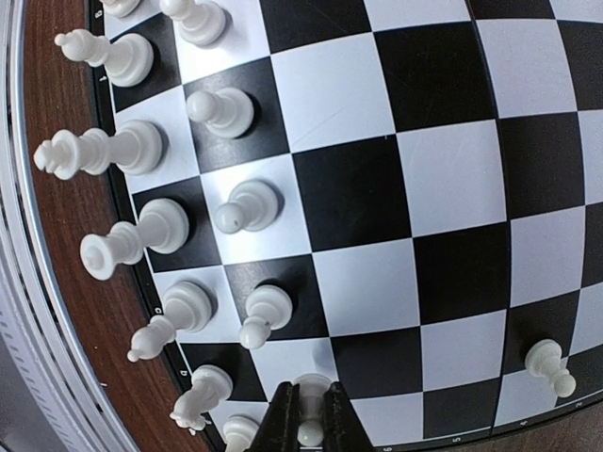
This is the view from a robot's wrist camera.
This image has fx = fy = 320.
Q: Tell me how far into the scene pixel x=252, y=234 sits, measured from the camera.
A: 10.2 centimetres
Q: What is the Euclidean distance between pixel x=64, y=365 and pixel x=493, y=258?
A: 26.5 centimetres
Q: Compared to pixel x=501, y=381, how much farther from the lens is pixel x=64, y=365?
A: 7.0 centimetres
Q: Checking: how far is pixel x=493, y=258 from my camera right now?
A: 9.0 centimetres
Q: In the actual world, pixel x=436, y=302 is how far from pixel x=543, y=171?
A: 5.5 centimetres
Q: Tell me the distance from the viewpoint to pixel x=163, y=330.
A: 9.0 centimetres
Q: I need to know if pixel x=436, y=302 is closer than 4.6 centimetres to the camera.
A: No
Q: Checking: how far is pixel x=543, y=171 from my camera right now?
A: 8.1 centimetres
